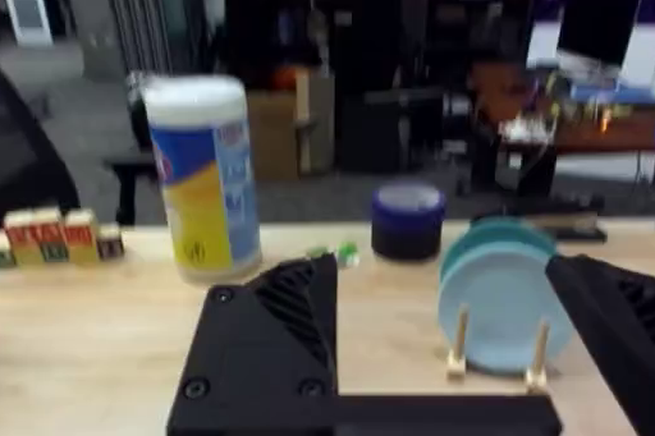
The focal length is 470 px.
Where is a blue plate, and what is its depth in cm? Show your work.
Position in the image: (497, 281)
Edge pixels: (483, 244), (518, 372)
Apparent span = sqrt((518 - 483)**2 + (372 - 244)**2) = 133 px
Physical span ~ 12.4 cm
Distance from the camera = focal length * physical span / apparent span = 470 * 12.4 / 133 = 43.8 cm
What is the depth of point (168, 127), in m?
0.48
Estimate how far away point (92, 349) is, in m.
0.47
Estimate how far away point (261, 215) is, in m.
2.81
